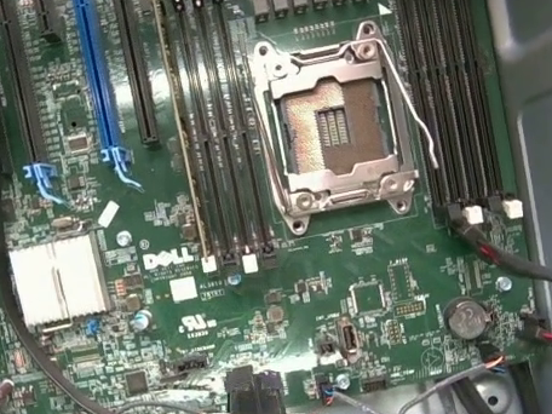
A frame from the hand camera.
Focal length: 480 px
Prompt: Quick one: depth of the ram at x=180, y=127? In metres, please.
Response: 0.242 metres.

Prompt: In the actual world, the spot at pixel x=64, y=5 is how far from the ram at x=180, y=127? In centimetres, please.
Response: 9.3 centimetres.

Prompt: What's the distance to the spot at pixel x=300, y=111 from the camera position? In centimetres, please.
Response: 25.6 centimetres.

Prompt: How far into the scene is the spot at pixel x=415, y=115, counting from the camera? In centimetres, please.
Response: 24.5 centimetres.

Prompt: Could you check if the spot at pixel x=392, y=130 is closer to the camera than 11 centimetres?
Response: No.

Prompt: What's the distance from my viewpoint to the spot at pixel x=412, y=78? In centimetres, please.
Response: 26.1 centimetres.

